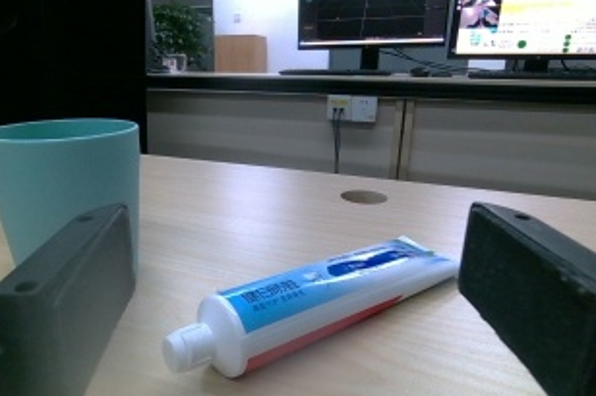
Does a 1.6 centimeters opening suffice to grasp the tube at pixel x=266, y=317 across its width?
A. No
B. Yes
A
